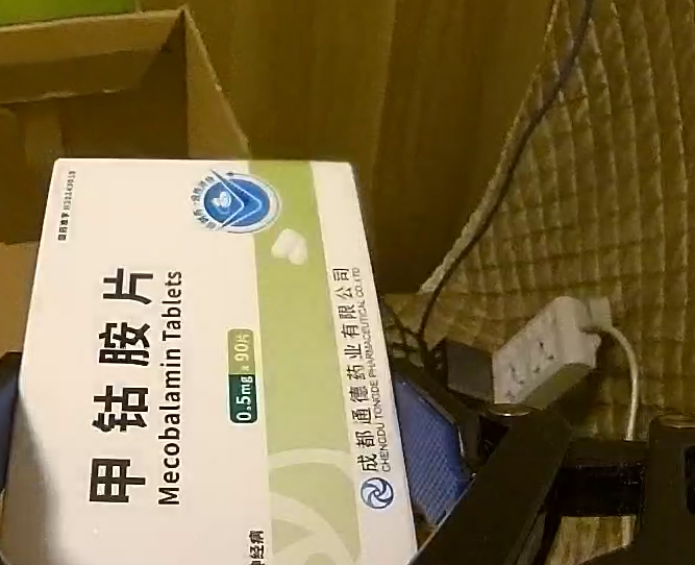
Which of the spot at column 299, row 543 and the spot at column 634, row 267 is the camera farther from? the spot at column 634, row 267
how far is it the spot at column 437, row 316 to the spot at column 681, row 166
Give it in centimeters. roughly 34.6 centimetres
Which is closest to the camera between the spot at column 437, row 316 and the spot at column 176, row 543? the spot at column 176, row 543
The spot at column 681, row 166 or the spot at column 254, row 300: which one is farther away from the camera? the spot at column 681, row 166
Determine whether the spot at column 346, row 367 is positioned at a distance of less than 30 centimetres from the camera. yes
